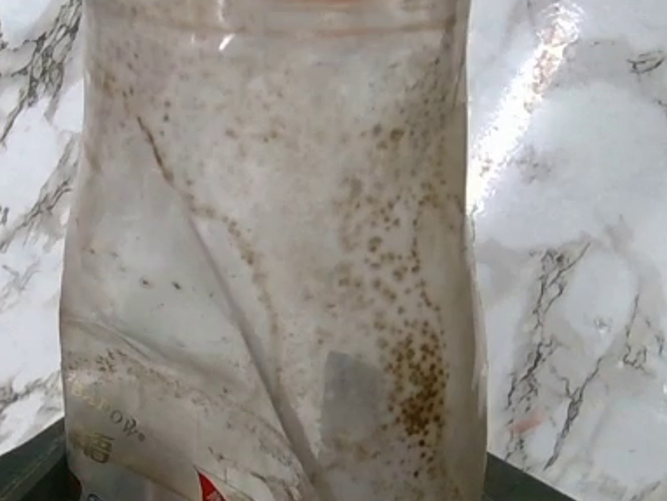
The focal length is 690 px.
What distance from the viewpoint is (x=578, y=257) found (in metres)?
0.28

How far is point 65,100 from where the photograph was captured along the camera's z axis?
1.118 ft

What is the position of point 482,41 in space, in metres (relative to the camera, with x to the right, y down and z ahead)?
(0.064, -0.090, 0.310)

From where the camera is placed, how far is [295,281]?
6.6 cm

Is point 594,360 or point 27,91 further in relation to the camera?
point 27,91

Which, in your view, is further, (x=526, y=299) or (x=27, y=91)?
(x=27, y=91)

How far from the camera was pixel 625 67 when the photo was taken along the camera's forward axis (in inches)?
11.69

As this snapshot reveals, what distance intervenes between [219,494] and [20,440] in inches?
10.21

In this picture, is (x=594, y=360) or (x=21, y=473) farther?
(x=594, y=360)

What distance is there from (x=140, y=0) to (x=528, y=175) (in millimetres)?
251

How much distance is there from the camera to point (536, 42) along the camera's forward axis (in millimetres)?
306

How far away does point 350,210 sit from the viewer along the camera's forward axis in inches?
2.52

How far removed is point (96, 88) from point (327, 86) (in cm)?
2.5

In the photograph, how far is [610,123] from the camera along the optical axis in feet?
0.96

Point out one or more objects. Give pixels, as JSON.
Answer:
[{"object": "clear bottle", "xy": [280, 295]}]

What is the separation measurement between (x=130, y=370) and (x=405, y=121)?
0.146 feet

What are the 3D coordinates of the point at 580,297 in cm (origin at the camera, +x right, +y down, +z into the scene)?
(9.8, 1.9, 27.7)

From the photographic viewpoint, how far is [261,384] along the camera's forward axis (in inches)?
2.86
